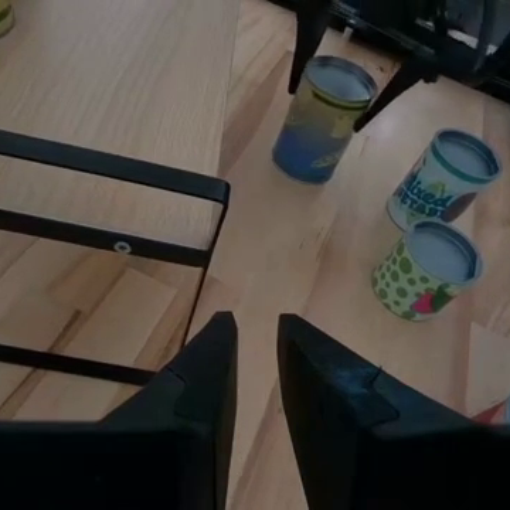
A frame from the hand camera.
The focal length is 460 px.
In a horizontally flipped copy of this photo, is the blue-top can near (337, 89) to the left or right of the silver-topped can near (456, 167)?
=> right
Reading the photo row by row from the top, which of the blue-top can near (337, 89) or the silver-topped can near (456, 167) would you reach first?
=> the blue-top can
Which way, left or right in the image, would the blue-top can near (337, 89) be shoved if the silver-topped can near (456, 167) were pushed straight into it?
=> left
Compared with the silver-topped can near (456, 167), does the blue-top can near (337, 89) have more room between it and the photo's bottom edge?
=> yes
